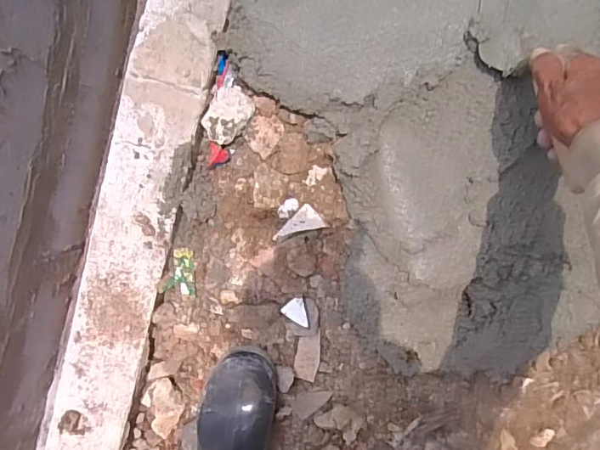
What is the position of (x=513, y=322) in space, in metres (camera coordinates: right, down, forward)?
(0.248, 0.113, 0.574)

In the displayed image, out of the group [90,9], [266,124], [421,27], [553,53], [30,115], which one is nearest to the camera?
[553,53]

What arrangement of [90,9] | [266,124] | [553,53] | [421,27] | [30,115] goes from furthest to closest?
1. [90,9]
2. [30,115]
3. [266,124]
4. [421,27]
5. [553,53]

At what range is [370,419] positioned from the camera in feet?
2.13

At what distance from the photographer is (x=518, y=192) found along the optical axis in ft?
1.83

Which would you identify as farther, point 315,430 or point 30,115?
point 30,115

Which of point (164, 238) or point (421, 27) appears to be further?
point (164, 238)

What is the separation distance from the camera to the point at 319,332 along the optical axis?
64.3 cm

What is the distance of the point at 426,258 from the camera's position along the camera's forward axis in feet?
1.83

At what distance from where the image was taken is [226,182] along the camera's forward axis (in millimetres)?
625

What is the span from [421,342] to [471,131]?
25.6 cm

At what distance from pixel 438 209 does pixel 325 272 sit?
0.525 ft

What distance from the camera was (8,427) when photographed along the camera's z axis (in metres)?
0.98

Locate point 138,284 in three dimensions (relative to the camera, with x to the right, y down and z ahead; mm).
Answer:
(-203, 74, 624)

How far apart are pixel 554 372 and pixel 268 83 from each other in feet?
1.61

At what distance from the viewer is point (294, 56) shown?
570 mm

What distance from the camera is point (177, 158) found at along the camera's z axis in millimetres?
595

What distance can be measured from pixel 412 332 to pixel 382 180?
0.19m

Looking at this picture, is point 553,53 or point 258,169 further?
point 258,169

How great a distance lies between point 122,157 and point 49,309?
55.4 centimetres

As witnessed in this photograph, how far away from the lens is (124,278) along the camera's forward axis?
62.6 centimetres

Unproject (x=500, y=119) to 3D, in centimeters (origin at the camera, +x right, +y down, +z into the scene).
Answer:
(22.3, -11.8, 55.2)

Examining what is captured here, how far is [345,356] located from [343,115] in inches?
11.98
